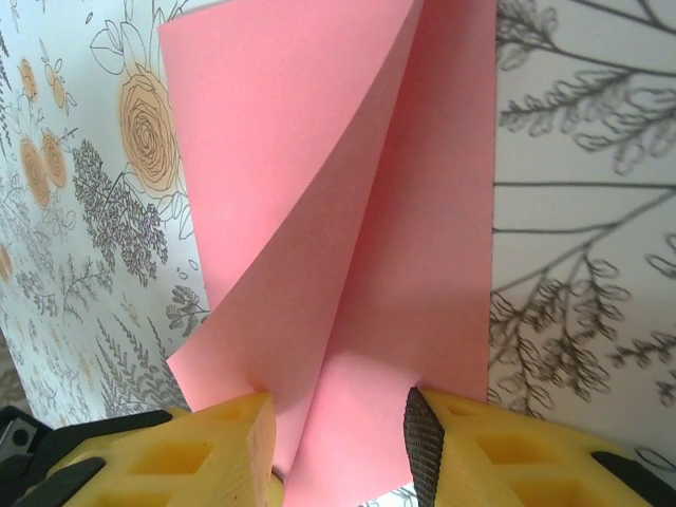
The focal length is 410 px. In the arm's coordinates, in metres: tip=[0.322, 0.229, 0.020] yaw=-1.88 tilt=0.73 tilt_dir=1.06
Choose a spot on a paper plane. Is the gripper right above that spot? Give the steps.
Paper plane: pixel (360, 232)
Where the gripper would land: (371, 390)
Gap right in the image ~ -0.003 m
Gap up in the image ~ 0.039 m
Image right, in the arm's axes = (cos(yaw), sin(yaw)) = (cos(-1.88), sin(-1.88)) = (-0.304, -0.953)
Image up, in the arm's axes = (-sin(yaw), cos(yaw)) = (0.953, -0.304)
Move = gap right * image right + gap up * image up = -0.003 * (-0.304, -0.953) + 0.039 * (0.953, -0.304) = (0.038, -0.009) m
New position = tip + move = (0.322, 0.229) + (0.038, -0.009) = (0.360, 0.220) m
Distance to move = sqrt(0.038**2 + (-0.009)**2) = 0.039 m
Lined up (within 0.02 m)? 0.039 >= 0.02, so no
